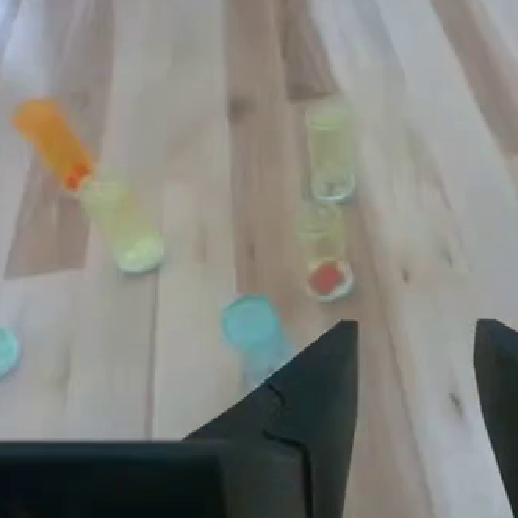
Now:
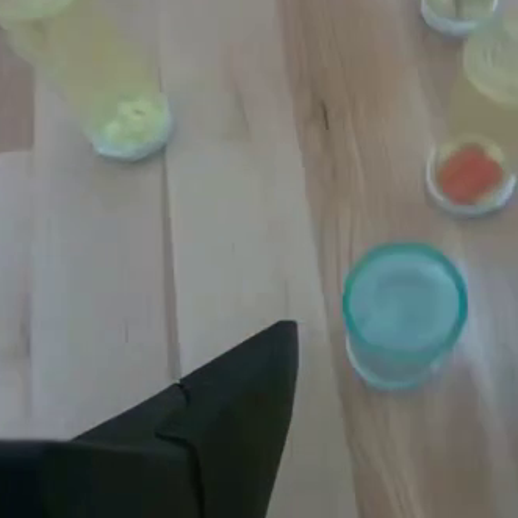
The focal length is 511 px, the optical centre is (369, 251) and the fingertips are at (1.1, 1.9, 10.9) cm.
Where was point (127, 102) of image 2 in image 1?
[140, 240]
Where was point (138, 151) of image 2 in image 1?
[143, 268]
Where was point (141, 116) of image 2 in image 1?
[147, 248]
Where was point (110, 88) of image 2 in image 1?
[132, 233]
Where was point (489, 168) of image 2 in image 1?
[337, 275]
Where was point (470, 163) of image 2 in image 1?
[326, 273]
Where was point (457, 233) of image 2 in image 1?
[319, 313]
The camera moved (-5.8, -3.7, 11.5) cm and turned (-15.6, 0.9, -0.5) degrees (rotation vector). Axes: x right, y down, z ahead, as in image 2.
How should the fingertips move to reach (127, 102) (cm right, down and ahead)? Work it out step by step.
Match in image 1: (140, 240)
Lens distortion: small
Without the rotation = (140, 240) rotated by (15.6, -0.9, 0.5) degrees = (120, 94)
Shift in y = 94 - 102 = -8 px, too small to triangulate
Depth: about 15.7 cm
Right of the camera = (x - centre x) * depth / focal length = (127 - 369) * 15.7 / 511 = -7.4 cm
Down from the camera = (y - centre y) * depth / focal length = (102 - 251) * 15.7 / 511 = -4.6 cm
From the fingertips = (right, down, depth) - fingertips = (-7.4, -4.6, 15.7) - (1.1, 1.9, 10.9) = (-8.5, -6.5, 4.8) cm
Between the fingers? no
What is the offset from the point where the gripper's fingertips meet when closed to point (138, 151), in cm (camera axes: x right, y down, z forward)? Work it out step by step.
Match in image 1: (143, 268)
Lens distortion: small
Without the rotation = (143, 268) rotated by (15.6, -0.9, 0.5) degrees = (127, 124)
Shift in y = 124 - 151 = -27 px
Pixels from centre = 124 - 251 = -127 px
Depth = (focal length * move down - pixels from centre * move ahead) / shift = (511 * (-3.7) - (-127) * 11.5) / (-27) = (-1890.7 - (-1460.5)) / (-27) = -430.2 / (-27) = 15.9 cm
Right of the camera = (x - centre x) * depth / focal length = (138 - 369) * 15.9 / 511 = -7.2 cm
Down from the camera = (y - centre y) * depth / focal length = (151 - 251) * 15.9 / 511 = -3.1 cm
From the fingertips = (right, down, depth) - fingertips = (-7.2, -3.1, 15.9) - (1.1, 1.9, 10.9) = (-8.3, -5.0, 5.0) cm
Between the fingers? no
